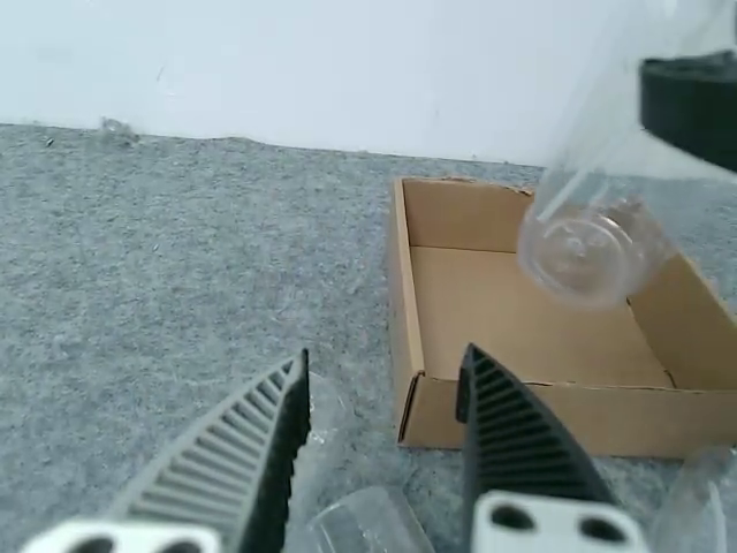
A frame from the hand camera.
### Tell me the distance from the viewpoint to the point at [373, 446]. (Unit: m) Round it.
0.24 metres.

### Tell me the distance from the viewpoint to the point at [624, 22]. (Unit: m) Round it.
0.40 metres.

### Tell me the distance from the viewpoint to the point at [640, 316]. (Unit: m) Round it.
0.31 metres.

